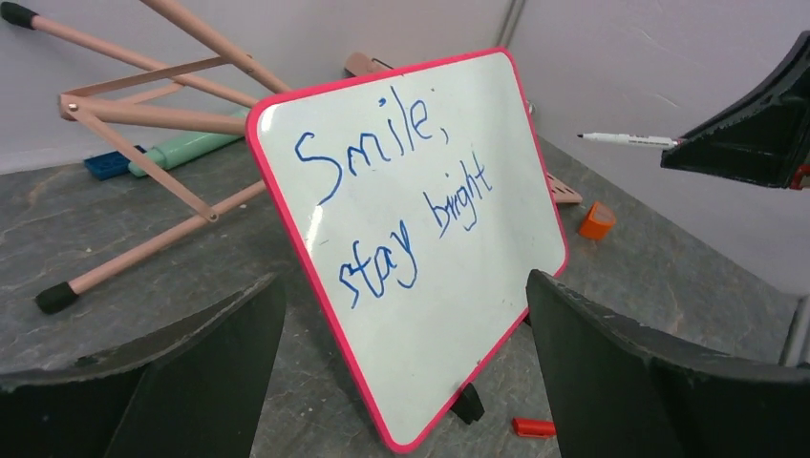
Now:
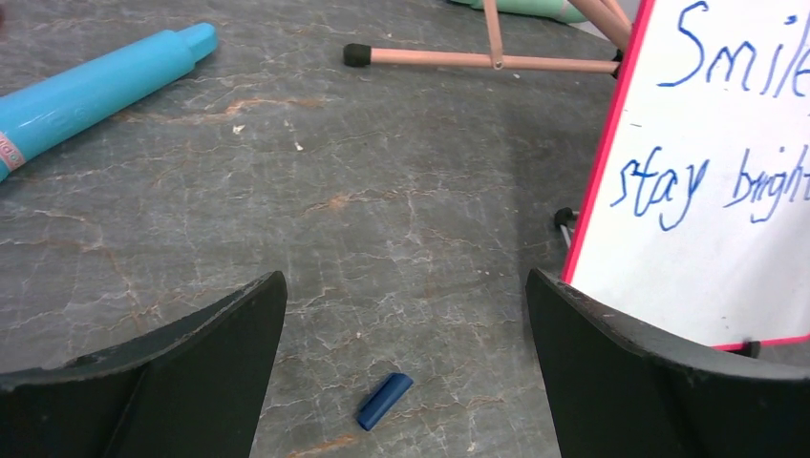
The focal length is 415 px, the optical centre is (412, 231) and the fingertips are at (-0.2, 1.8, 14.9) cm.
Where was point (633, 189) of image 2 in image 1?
[361, 282]
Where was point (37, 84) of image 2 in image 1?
out of view
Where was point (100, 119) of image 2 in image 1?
out of view
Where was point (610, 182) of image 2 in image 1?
[338, 293]
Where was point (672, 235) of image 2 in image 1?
[419, 285]
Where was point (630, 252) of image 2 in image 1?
[395, 323]
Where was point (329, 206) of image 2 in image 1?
out of view
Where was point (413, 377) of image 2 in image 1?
out of view
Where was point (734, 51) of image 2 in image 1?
[358, 145]
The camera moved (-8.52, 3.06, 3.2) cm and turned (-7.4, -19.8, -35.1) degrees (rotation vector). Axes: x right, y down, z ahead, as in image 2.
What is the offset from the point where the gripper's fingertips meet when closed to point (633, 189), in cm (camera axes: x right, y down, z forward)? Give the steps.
Same point in image 1: (361, 282)
Lens distortion: small
Corrected for the turn = (361, 282) rotated by (7.4, 19.8, 35.1) degrees = (493, 236)
Parallax in x = 493 − 633 = -140 px
Pixels from centre = 493 − 412 = 81 px
Depth = (focal length × move right − pixels from centre × move ahead) / parallax = (415 × (-8.52) − 81 × 3.2) / (-140) = (-3535.8 − 259.2) / (-140) = -3795 / (-140) = 27.1 cm
Right of the camera ≈ 14.6 cm
Down from the camera ≈ -2.7 cm
From the fingertips = (right, down, depth) − fingertips = (14.6, -2.7, 27.1) − (-0.2, 1.8, 14.9) = (14.8, -4.5, 12.2) cm
Would the fingertips close on that exact spot? no
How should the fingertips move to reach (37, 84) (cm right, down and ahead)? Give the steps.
Same point in image 1: out of view, so can't triangulate
Depth ≈ 24.8 cm
Right of the camera ≈ -22.6 cm
Down from the camera ≈ -8.9 cm
From the fingertips = (right, down, depth) − fingertips = (-22.6, -8.9, 24.8) − (-0.2, 1.8, 14.9) = (-22.4, -10.7, 9.9) cm
Would the fingertips close on that exact spot? no
